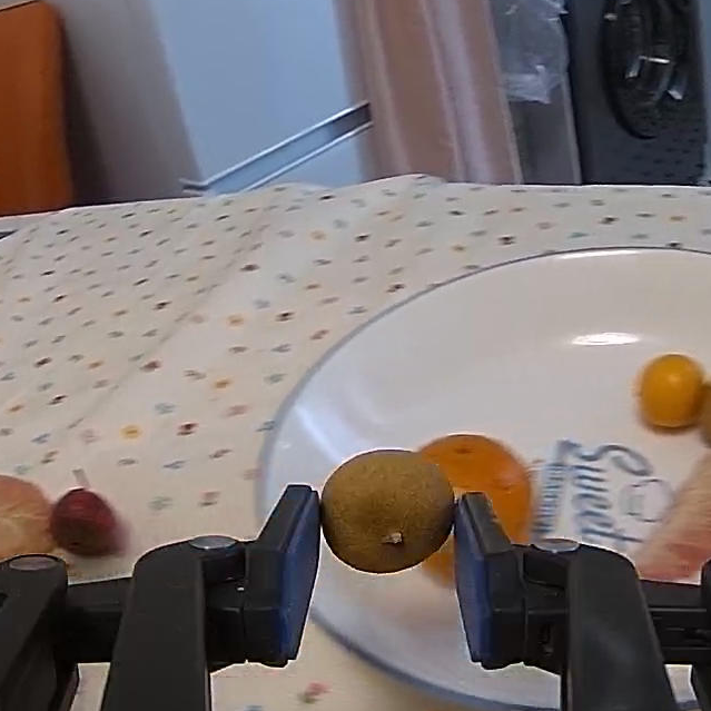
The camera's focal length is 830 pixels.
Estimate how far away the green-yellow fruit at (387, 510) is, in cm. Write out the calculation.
Actual span ≈ 2.0 cm
Edge pixels: (387, 450), (387, 572)
Apparent span = 572 - 450 = 122 px
Depth = focal length · actual span / apparent span = 830 · 2.0 / 122 = 13.6 cm
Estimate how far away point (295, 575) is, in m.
0.103
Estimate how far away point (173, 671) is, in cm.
6.7
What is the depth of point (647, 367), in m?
0.275
